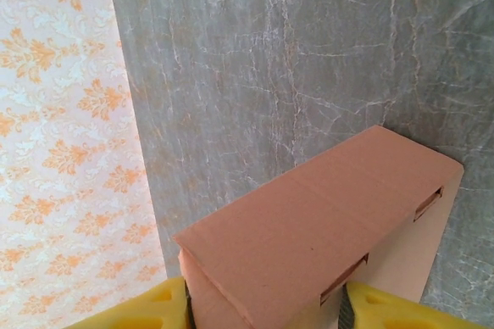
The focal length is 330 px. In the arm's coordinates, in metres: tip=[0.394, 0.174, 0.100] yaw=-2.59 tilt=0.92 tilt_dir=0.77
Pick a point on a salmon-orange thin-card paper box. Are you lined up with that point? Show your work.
Salmon-orange thin-card paper box: pixel (268, 257)
Where the gripper would land if lowered vertically: (439, 185)
Gap right in the picture ≈ -0.002 m
Gap up in the picture ≈ 0.015 m, after correcting for the viewing angle (in raw pixels, the point is below the landing spot)
Picture right, in the arm's axes = (cos(yaw), sin(yaw)) = (cos(-2.59), sin(-2.59)) = (-0.852, -0.524)
Picture up, in the arm's axes = (-sin(yaw), cos(yaw)) = (0.524, -0.852)
Move = gap right * picture right + gap up * picture up = -0.002 * (-0.852, -0.524) + 0.015 * (0.524, -0.852) = (0.010, -0.012) m
Goal = tip + move = (0.394, 0.174) + (0.010, -0.012) = (0.404, 0.162) m
Distance to move = sqrt(0.010^2 + (-0.012)^2) = 0.016 m
Lined up (within 0.02 m)? 0.016 < 0.02, so yes
